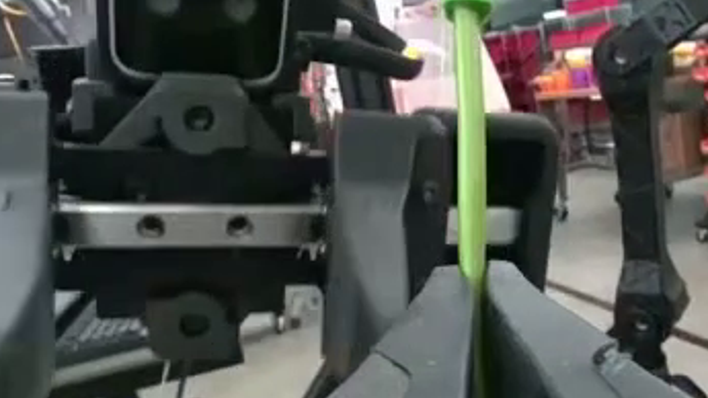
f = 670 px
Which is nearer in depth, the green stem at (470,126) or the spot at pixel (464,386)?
The spot at pixel (464,386) is closer to the camera.

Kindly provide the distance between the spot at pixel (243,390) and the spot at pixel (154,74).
About 3.126 metres apart.

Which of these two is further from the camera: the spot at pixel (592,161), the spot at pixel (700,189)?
It's the spot at pixel (592,161).

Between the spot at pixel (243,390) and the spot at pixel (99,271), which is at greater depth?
The spot at pixel (243,390) is the more distant one.

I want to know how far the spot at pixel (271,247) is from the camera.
The depth is 0.165 metres.

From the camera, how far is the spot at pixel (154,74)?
Approximately 0.166 metres.

